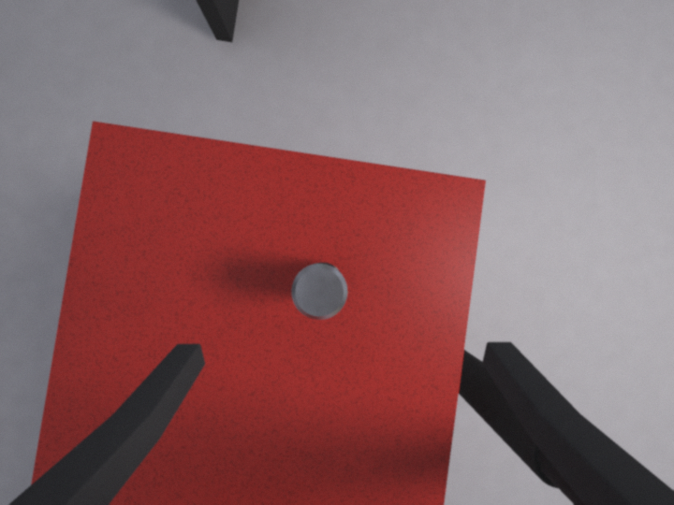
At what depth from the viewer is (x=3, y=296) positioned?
1.102 meters

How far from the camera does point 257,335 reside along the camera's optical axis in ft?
1.271

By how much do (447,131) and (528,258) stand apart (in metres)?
0.632

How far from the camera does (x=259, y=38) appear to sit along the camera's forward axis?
1153mm

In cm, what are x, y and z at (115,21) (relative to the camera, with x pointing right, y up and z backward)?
(-91.2, 95.1, -113.9)

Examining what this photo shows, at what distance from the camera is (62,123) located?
112.4 centimetres

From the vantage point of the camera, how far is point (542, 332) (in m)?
1.153

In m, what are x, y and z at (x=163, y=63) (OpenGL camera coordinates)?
(-0.716, 0.782, -1.140)

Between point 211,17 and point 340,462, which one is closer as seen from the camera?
point 340,462

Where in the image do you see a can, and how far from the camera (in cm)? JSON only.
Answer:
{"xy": [319, 291], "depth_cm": 25.7}

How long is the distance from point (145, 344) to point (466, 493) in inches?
54.57

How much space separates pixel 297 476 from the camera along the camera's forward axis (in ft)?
1.260

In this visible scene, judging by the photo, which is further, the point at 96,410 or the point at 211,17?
the point at 211,17

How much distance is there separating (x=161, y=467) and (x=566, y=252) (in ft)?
4.823

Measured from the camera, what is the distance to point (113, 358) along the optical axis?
38.2 cm

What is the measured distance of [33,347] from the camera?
110.1 centimetres

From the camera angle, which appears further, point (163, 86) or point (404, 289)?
point (163, 86)

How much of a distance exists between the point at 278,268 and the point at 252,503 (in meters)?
0.326
